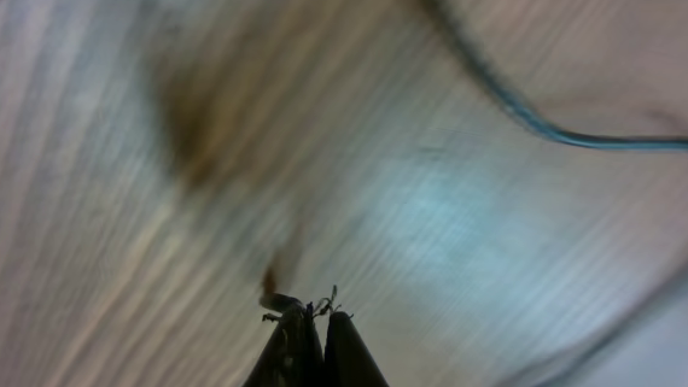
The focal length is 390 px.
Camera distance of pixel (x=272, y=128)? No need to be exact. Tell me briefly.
14 cm from the camera.

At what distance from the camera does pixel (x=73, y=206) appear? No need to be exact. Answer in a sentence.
Pixel (x=73, y=206) sits about 14 cm away.

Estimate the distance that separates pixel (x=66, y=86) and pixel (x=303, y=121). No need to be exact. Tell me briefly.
About 8 cm apart.

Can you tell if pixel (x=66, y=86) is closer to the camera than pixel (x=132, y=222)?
yes

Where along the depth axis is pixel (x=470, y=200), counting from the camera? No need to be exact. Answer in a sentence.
It's roughly 17 cm from the lens.

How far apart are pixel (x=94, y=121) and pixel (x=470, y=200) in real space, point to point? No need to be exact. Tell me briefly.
~14 cm

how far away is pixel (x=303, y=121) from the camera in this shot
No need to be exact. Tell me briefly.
Depth: 14 cm.

